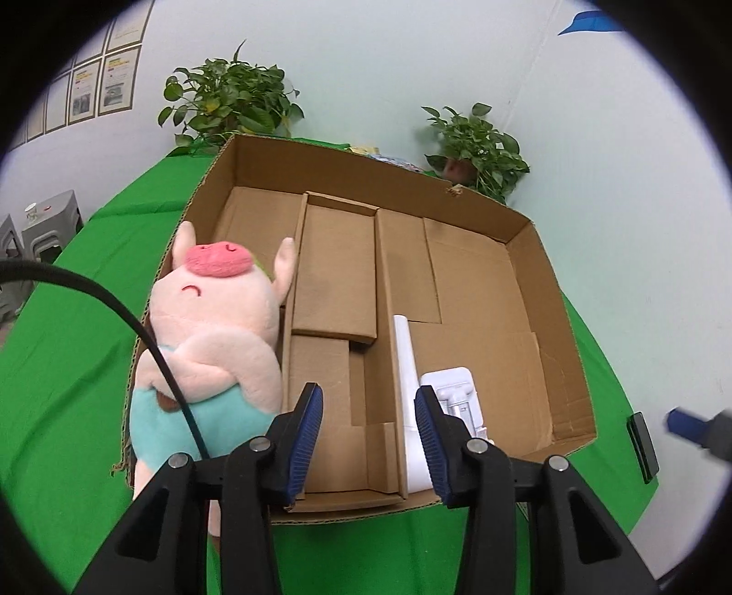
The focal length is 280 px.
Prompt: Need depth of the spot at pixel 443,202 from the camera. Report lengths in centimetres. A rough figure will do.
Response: The camera is 36 centimetres from the spot at pixel 443,202.

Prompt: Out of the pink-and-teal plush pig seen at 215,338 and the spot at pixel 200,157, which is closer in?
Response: The pink-and-teal plush pig seen at 215,338 is the nearer one.

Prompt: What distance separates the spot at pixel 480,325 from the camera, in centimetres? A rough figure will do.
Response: It's about 33 centimetres away.

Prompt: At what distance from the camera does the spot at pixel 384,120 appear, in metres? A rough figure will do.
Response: Somewhere near 0.94 metres.

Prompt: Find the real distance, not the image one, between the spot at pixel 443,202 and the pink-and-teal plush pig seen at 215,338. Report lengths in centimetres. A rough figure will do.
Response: Roughly 34 centimetres.

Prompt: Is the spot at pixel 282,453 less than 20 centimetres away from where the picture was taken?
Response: Yes.

